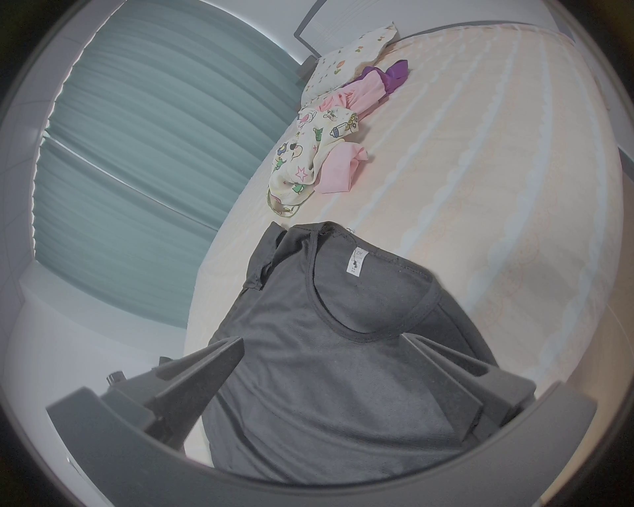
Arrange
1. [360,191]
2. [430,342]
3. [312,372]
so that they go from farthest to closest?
[360,191] > [312,372] > [430,342]

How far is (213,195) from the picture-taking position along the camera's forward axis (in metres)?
1.37

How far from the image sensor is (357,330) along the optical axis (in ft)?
0.51

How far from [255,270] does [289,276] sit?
112 millimetres

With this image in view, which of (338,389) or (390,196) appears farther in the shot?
(390,196)

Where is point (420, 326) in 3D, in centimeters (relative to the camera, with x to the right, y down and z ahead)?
(8.3, 5.8, 11.7)

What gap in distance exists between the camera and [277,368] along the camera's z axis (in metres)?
0.20

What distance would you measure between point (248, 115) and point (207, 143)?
41.2 cm

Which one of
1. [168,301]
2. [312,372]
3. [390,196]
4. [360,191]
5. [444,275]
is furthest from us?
[168,301]

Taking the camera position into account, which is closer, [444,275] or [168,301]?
[444,275]

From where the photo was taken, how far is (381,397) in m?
0.11

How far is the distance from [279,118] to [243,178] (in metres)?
0.63

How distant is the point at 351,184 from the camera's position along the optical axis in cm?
25.8

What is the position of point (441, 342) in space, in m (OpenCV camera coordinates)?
(0.092, 0.066, 0.100)

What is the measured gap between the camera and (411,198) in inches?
6.76

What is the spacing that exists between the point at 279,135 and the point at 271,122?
136 millimetres

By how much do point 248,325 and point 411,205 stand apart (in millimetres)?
331

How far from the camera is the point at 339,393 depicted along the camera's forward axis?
136 millimetres

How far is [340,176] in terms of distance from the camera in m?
0.25

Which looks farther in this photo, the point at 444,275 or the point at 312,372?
the point at 312,372

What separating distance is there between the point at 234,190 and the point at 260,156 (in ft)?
1.28

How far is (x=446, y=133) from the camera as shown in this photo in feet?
0.53

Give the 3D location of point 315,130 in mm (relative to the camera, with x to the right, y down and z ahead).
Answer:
(-1, -237, 285)
